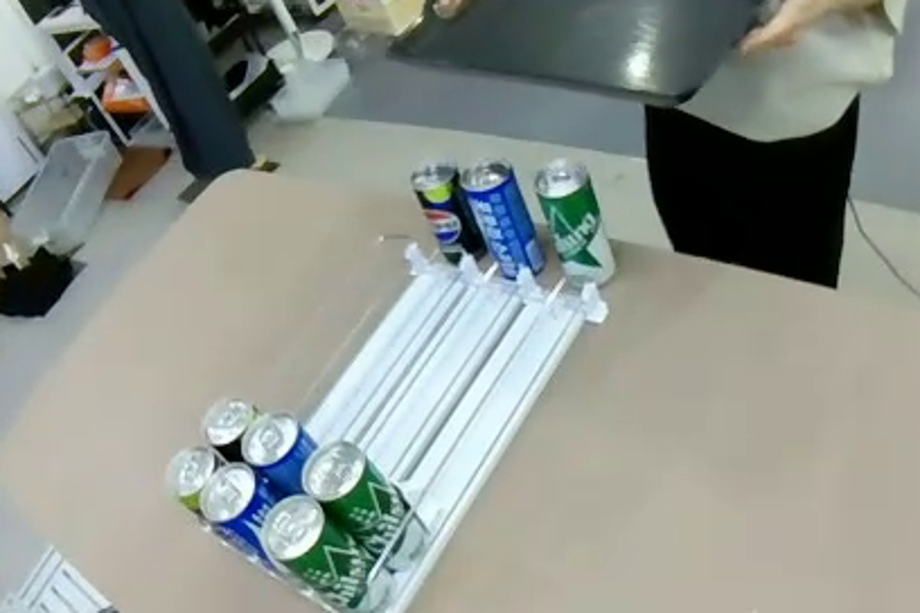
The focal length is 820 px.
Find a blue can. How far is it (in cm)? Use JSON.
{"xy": [276, 445], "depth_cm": 61.8}
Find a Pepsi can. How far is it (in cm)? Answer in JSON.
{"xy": [436, 179], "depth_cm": 80.7}
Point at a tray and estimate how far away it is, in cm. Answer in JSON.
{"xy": [623, 14], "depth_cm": 77.2}
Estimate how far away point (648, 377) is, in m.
0.735
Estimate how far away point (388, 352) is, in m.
0.836
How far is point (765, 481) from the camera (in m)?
0.644
